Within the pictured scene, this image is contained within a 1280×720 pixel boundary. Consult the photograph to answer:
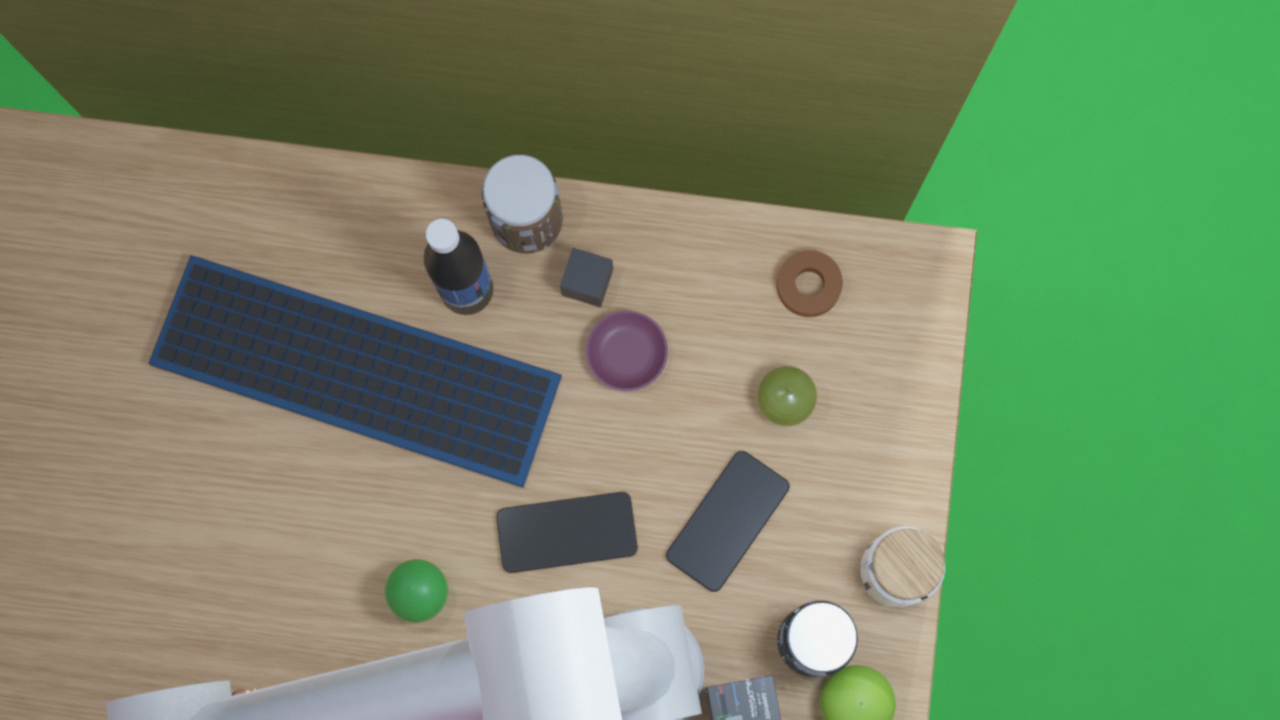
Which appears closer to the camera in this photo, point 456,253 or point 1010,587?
point 456,253

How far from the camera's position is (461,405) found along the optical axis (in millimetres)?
1886

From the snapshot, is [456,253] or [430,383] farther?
[430,383]

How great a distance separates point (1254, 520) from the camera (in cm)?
281.8

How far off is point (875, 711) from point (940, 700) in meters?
1.04

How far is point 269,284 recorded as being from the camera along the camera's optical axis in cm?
191.7

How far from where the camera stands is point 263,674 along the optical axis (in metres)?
1.85

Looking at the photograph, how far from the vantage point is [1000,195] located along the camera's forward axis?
2927mm

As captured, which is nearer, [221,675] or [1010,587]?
[221,675]

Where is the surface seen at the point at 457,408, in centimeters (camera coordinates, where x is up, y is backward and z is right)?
(-5.3, -188.5, -19.8)

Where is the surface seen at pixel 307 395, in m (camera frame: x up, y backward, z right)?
(-0.039, -1.892, -0.362)

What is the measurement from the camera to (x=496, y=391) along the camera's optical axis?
188.8 centimetres

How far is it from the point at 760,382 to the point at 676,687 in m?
0.36

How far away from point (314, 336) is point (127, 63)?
0.87 meters

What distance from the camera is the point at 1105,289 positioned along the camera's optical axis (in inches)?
113.94

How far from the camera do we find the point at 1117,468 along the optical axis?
2836mm

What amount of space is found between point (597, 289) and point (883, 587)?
440 mm
